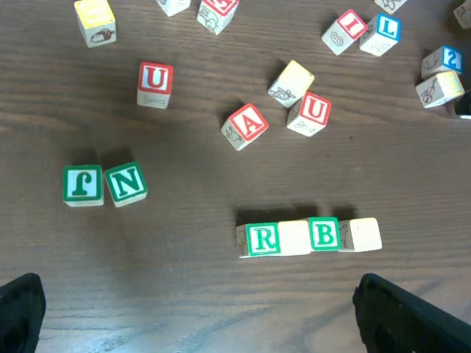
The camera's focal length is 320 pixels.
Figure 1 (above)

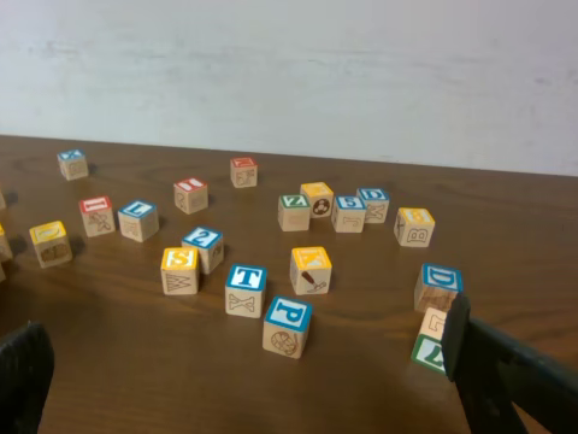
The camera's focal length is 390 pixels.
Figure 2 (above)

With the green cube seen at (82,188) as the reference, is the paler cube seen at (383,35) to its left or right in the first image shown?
right
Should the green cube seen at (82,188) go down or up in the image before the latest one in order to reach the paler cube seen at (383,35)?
up
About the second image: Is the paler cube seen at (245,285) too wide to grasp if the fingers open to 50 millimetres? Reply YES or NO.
NO
